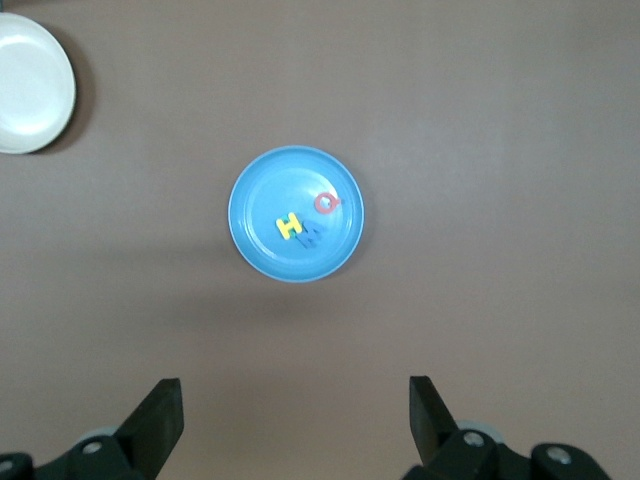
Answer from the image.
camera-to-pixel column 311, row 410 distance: 24.4 inches
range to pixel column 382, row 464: 24.4 inches
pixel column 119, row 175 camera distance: 23.5 inches
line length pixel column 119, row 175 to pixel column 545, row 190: 25.3 inches
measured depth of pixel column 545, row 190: 22.1 inches
